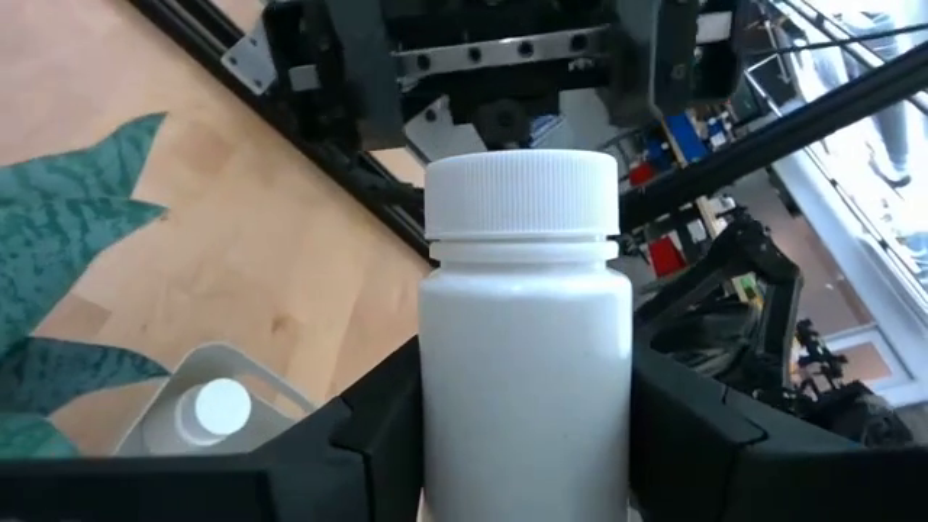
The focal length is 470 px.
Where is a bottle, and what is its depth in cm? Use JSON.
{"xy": [524, 297], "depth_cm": 7.5}
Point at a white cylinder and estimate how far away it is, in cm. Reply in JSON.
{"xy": [192, 421], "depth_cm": 28.8}
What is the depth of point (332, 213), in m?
0.568
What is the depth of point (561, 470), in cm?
7.7
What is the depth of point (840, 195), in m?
4.491
